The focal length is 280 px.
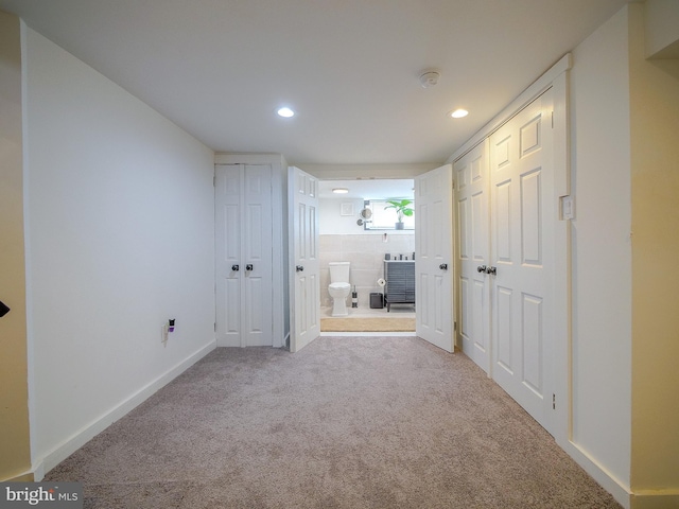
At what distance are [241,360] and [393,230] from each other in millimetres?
3843

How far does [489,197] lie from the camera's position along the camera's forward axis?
234 cm

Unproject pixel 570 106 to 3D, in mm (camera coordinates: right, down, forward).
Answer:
(1213, -778, 1476)

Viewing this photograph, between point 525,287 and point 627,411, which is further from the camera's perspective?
point 525,287

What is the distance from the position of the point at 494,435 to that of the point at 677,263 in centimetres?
121

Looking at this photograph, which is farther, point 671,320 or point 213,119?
point 213,119

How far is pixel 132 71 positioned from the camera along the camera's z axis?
1662mm

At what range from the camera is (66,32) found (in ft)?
4.44

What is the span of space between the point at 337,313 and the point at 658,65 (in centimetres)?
422

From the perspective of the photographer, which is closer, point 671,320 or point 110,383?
point 671,320

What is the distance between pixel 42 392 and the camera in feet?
4.45

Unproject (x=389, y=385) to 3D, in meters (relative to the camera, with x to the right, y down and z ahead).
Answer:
(0.40, 1.04, 2.23)

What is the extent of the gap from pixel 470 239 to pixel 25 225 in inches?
120

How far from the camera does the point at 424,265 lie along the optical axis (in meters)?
3.34

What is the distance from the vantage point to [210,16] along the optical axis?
1248 millimetres

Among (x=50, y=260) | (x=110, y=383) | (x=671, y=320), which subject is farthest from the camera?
(x=110, y=383)

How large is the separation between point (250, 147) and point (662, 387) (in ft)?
10.9

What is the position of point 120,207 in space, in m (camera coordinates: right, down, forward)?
(-1.43, -0.31, 1.83)

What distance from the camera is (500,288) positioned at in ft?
7.16

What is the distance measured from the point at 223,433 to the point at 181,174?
6.85ft

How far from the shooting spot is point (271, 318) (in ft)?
10.3

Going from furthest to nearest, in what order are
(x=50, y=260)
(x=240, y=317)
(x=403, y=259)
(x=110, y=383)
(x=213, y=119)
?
(x=403, y=259)
(x=240, y=317)
(x=213, y=119)
(x=110, y=383)
(x=50, y=260)

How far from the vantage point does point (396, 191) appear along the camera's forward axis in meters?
5.21
